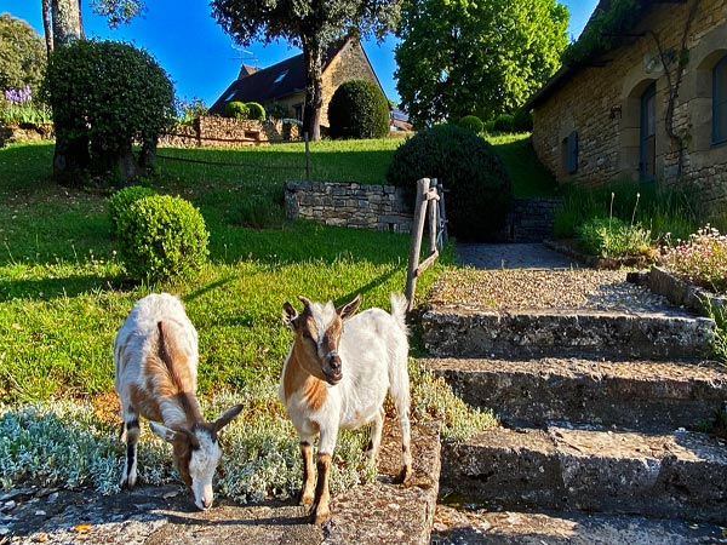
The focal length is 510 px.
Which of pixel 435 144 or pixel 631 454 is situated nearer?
pixel 631 454

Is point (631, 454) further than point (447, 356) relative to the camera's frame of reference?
No

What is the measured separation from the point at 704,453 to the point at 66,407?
3.80 m

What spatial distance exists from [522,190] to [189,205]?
410 inches

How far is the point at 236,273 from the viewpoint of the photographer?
224 inches

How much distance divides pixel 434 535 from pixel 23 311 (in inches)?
159

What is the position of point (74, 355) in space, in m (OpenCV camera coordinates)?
(-2.15, 0.62, 3.90)

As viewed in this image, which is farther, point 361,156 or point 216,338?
point 361,156

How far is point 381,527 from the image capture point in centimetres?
213

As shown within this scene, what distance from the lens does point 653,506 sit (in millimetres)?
2868

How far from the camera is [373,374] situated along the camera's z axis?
2.43 meters

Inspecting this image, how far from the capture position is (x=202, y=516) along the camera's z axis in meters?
2.22

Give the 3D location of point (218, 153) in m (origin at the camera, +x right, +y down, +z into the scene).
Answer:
(-4.12, -3.41, 14.77)

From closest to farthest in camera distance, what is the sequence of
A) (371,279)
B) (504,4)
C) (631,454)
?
(631,454) < (371,279) < (504,4)

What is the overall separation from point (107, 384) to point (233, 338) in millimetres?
968

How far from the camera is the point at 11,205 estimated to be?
8789 millimetres

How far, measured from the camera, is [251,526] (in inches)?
84.4

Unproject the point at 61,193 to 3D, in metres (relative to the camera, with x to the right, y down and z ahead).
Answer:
(-5.47, -1.44, 9.47)

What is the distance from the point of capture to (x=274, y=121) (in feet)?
68.4

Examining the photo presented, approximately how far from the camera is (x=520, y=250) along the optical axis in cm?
889

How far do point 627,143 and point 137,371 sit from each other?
1058 centimetres

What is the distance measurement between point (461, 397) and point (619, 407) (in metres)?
1.07

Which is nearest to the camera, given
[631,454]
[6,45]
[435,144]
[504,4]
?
[631,454]
